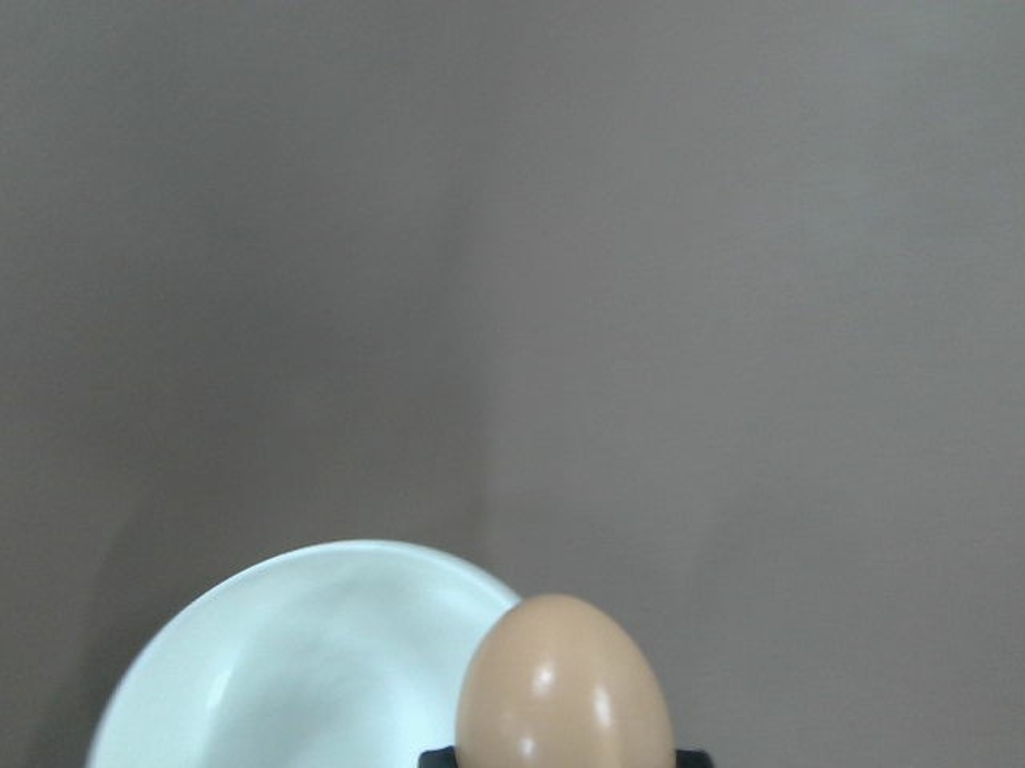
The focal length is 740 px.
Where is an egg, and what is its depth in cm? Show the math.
Pixel: (561, 688)
Opposite edges: (463, 681), (657, 681)
Size in the image = 657 - 463 = 194 px
Real size ≈ 4.0 cm
Distance from the camera = focal length × real size / size in the image = 740 × 4.0 / 194 = 15.3 cm
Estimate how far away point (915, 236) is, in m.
0.248
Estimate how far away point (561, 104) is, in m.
0.234
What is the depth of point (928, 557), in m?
0.244
